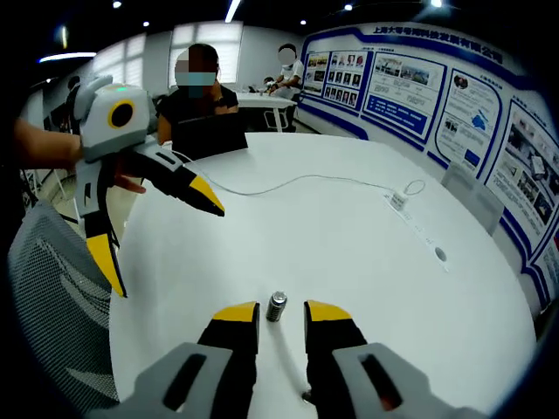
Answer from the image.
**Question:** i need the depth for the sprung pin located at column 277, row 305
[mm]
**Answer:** 149 millimetres from the camera.

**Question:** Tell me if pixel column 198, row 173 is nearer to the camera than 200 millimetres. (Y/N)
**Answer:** N

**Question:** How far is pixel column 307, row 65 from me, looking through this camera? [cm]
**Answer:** I'd estimate 316.9 centimetres.

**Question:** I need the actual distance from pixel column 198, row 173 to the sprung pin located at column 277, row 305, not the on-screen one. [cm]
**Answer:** Roughly 36.3 centimetres in a straight line.

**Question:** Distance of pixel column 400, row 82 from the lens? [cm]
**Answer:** Close to 148.6 centimetres.

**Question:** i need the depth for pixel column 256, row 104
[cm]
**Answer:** Pixel column 256, row 104 sits about 174.7 centimetres away.

